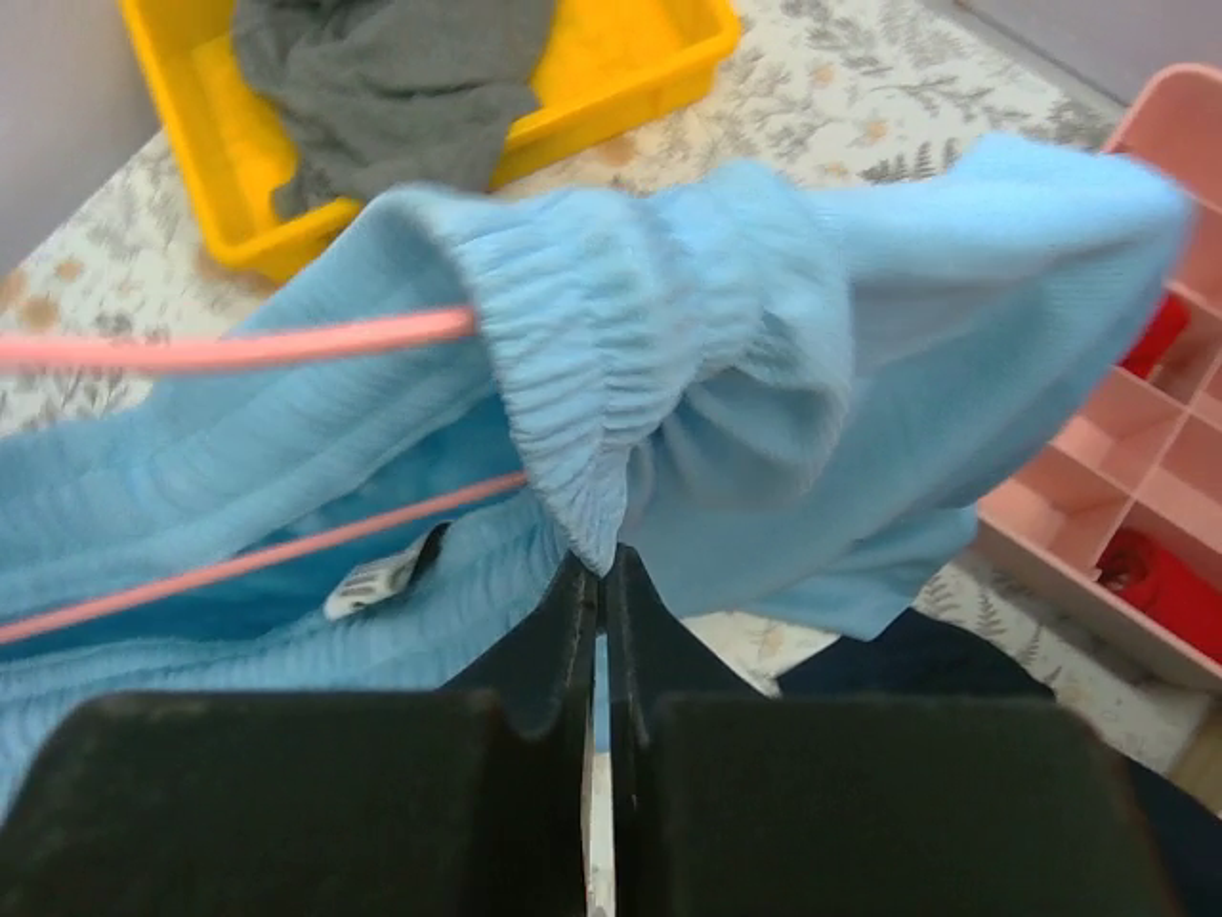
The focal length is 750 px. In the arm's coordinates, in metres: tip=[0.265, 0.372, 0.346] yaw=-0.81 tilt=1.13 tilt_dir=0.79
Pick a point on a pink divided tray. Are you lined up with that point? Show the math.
Pink divided tray: pixel (1135, 463)
Going straight down, the gripper lands at: (604, 563)
Offset right in the image ≈ 0.280 m
Offset up in the image ≈ 0.091 m
Image right, in the arm's axes = (cos(yaw), sin(yaw)) = (cos(-0.81), sin(-0.81)) = (0.689, -0.724)
Image up, in the arm's axes = (-sin(yaw), cos(yaw)) = (0.724, 0.689)
Move = offset right × image right + offset up × image up = 0.280 × (0.689, -0.724) + 0.091 × (0.724, 0.689) = (0.259, -0.140) m
Target = tip + move = (0.265, 0.372) + (0.259, -0.140) = (0.524, 0.232) m
Distance to move = √(0.259² + (-0.140)²) = 0.294 m
Lined up (within 0.02 m)? 0.294 ≥ 0.02, so no
